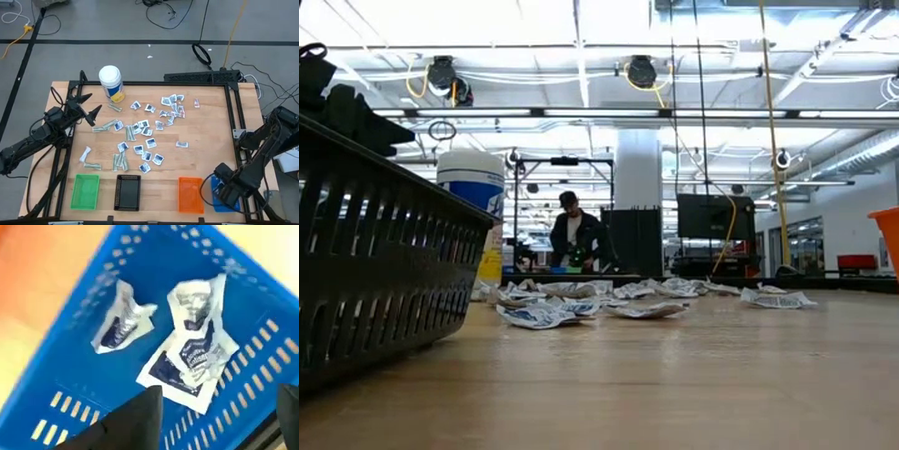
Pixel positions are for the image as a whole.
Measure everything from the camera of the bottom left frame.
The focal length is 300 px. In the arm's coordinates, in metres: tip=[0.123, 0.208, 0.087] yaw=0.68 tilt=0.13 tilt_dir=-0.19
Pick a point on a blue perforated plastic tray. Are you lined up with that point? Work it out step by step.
Blue perforated plastic tray: pixel (262, 316)
Spot straight below the gripper: (196, 318)
Error right in the image ≈ 0.044 m
Error up in the image ≈ -0.004 m
Image right, in the arm's axes = (cos(yaw), sin(yaw)) = (cos(0.68), sin(0.68)) = (0.778, 0.629)
Image up, in the arm's axes = (-sin(yaw), cos(yaw)) = (-0.629, 0.778)
Move = error right × image right + error up × image up = 0.044 × (0.778, 0.629) + (-0.004) × (-0.629, 0.778) = (0.037, 0.025) m
New position = tip + move = (0.123, 0.208) + (0.037, 0.025) = (0.160, 0.233) m
Distance to move = √(0.037² + 0.025²) = 0.045 m
Lined up (within 0.02 m)? 0.045 ≥ 0.02, so no
